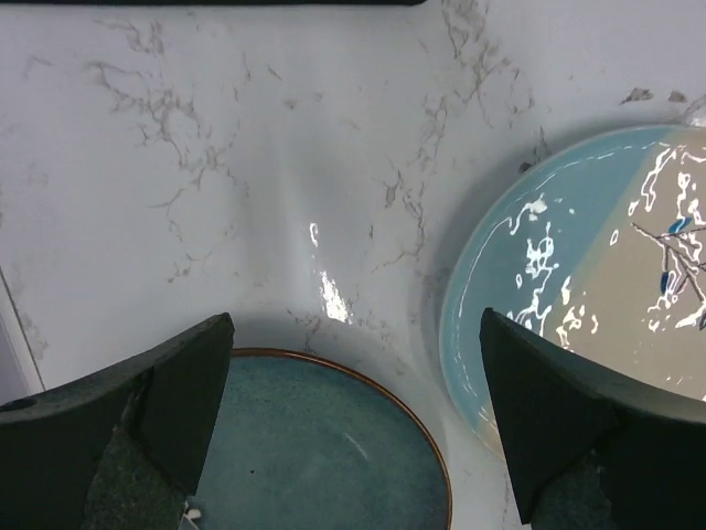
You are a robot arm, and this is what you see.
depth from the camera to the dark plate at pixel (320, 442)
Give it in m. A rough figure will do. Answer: 0.25 m
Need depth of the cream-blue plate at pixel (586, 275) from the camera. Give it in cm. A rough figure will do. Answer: 24 cm
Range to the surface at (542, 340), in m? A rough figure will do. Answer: 0.11 m
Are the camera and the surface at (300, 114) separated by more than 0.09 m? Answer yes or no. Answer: Yes
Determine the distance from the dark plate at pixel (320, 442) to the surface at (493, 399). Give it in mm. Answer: 151 mm
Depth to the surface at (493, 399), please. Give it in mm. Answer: 132 mm
